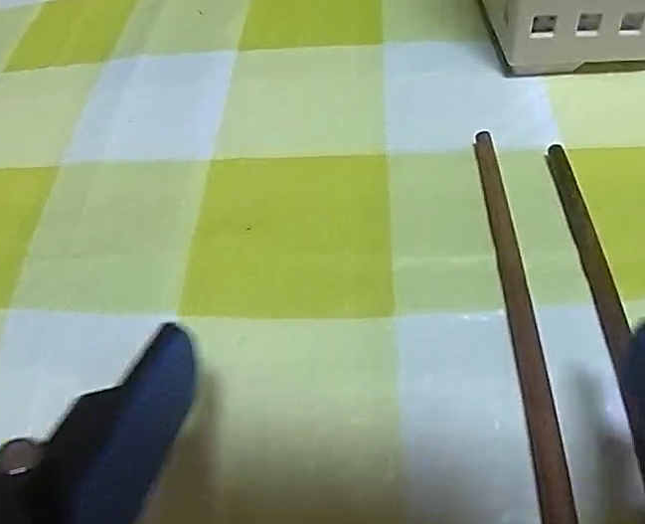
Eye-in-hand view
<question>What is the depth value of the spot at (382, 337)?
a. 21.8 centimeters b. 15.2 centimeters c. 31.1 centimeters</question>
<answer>b</answer>
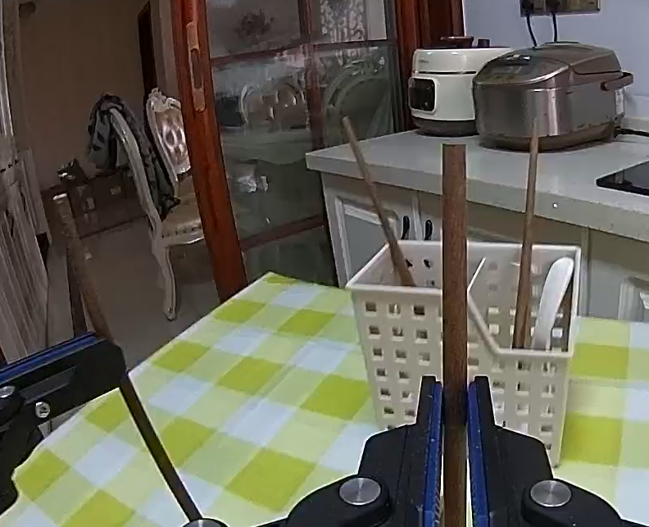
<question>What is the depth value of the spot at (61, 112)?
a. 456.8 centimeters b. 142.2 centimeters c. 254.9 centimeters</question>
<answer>a</answer>
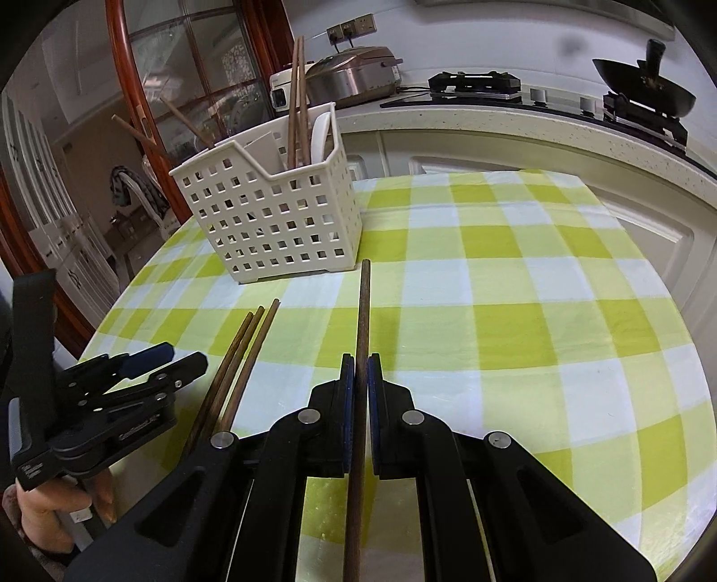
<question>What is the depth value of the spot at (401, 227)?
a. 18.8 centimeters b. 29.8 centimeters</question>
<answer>b</answer>
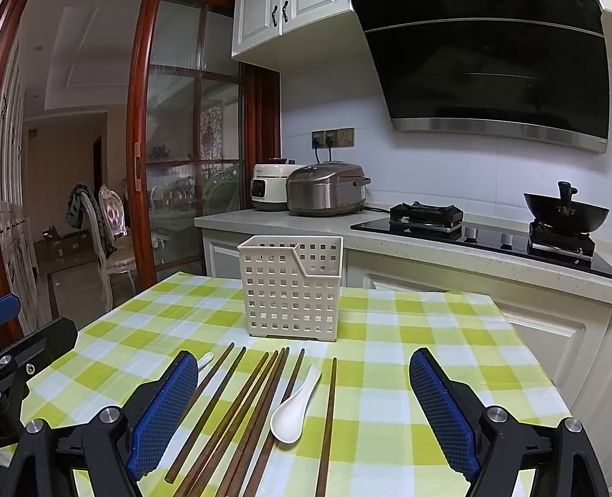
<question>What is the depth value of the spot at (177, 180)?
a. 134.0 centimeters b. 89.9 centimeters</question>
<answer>a</answer>
